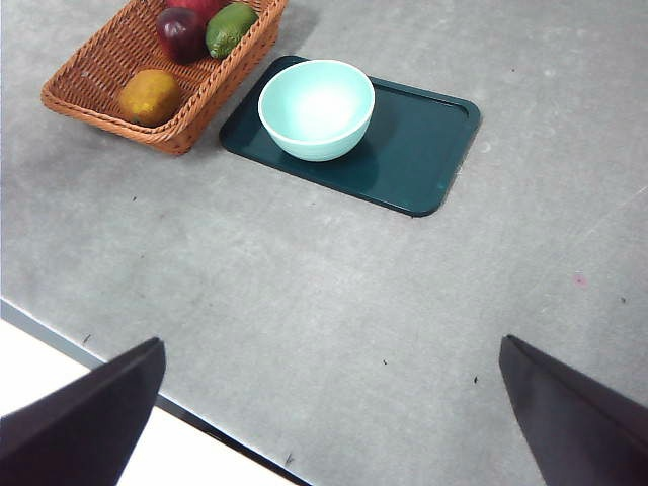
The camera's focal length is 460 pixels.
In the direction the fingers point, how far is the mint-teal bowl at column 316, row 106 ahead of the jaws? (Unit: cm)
43.2 centimeters
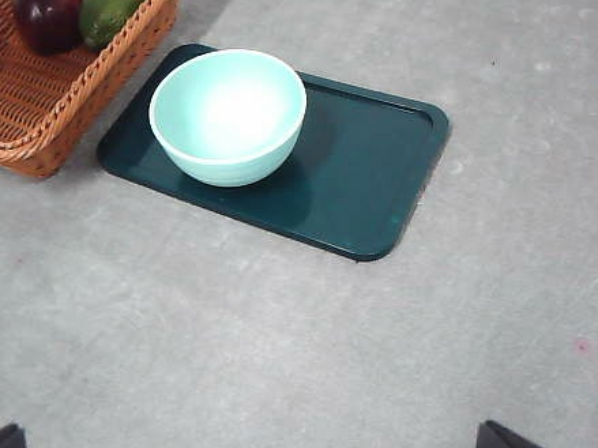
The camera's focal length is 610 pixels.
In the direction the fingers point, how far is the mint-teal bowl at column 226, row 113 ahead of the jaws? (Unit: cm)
43.0 centimeters
